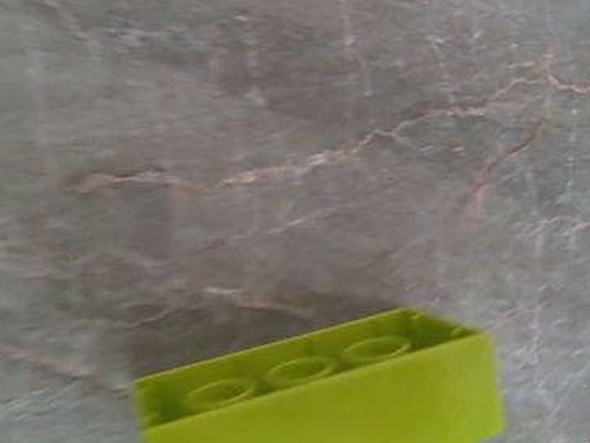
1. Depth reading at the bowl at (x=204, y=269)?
I don't see a bowl.
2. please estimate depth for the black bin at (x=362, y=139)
I'd need a view that shows the black bin, and this one doesn't.
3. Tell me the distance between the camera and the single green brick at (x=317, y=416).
0.106 meters
